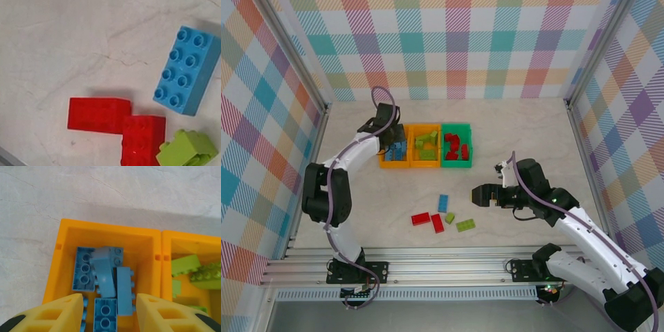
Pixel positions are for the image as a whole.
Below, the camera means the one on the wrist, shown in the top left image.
the blue brick seen at (189, 70) major axis length: 6.2 cm.
width (the blue brick seen at (189, 70)): 3.7 cm.
